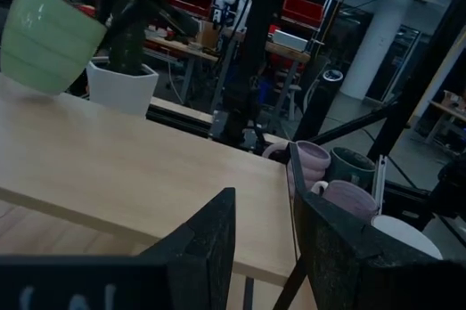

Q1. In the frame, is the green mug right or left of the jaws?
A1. Left.

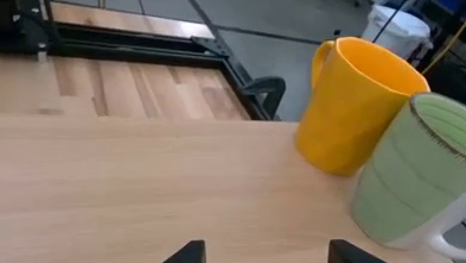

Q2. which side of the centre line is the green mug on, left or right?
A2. Right.

